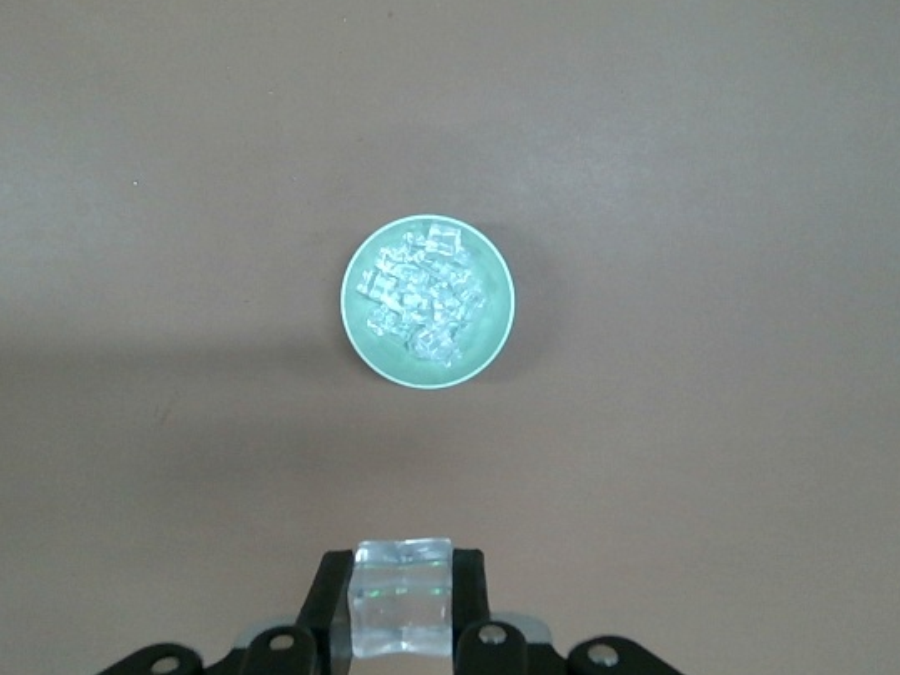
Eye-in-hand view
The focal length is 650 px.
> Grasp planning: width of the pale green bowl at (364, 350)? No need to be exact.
14 cm
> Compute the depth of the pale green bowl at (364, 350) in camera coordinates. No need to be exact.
52 cm
